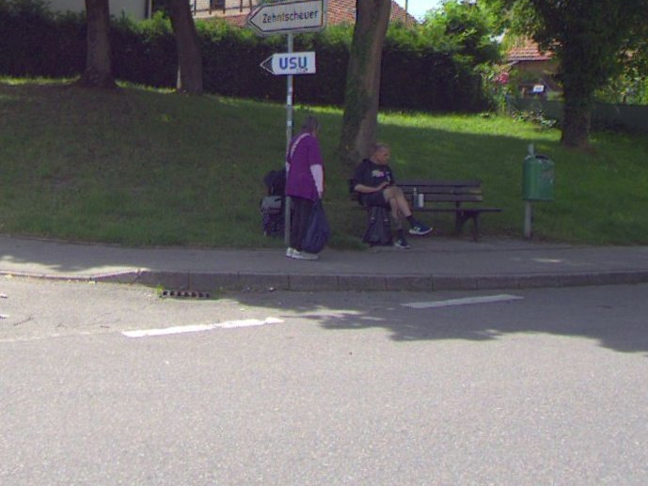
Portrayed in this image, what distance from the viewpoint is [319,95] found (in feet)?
83.2

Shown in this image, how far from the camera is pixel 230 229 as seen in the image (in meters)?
11.3

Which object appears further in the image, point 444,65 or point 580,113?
point 444,65

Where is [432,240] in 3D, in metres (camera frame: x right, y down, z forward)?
(1.27, -0.05, 12.07)

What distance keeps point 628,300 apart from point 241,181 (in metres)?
5.83

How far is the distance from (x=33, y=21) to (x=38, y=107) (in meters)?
5.78

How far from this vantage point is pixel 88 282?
8.86 meters

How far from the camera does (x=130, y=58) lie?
2228cm

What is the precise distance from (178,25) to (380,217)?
377 inches

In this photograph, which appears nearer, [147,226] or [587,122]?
[147,226]

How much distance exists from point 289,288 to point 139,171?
499 centimetres

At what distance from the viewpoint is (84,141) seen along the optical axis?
14636mm

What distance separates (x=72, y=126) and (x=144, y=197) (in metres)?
3.60

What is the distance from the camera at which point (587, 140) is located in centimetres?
2168

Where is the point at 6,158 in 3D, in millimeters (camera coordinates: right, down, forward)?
(-4737, -1164, 13332)

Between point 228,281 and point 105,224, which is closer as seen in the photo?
point 228,281

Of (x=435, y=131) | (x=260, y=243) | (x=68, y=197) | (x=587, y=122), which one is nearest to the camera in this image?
(x=260, y=243)

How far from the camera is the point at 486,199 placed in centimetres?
1302

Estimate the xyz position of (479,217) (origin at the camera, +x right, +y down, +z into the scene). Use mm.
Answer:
(2120, -381, 14013)

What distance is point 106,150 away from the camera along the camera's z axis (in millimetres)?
14403

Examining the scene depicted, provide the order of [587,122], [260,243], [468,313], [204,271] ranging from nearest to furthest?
1. [468,313]
2. [204,271]
3. [260,243]
4. [587,122]

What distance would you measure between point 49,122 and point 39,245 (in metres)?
5.45

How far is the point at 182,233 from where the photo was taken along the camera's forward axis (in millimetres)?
11020
